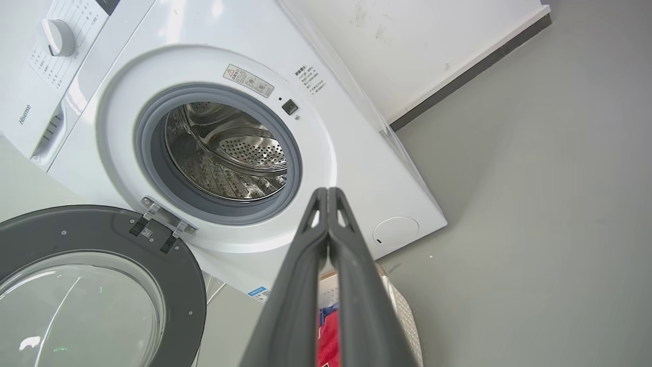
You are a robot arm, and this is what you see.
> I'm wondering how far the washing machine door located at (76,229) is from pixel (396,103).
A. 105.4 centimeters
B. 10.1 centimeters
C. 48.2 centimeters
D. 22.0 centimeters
A. 105.4 centimeters
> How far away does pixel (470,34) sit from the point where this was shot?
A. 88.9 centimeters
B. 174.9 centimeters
A. 88.9 centimeters
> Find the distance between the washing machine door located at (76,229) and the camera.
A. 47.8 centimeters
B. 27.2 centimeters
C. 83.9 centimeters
A. 47.8 centimeters
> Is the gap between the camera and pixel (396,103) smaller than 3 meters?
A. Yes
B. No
A. Yes
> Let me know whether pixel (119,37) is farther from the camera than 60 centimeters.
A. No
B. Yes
A. No
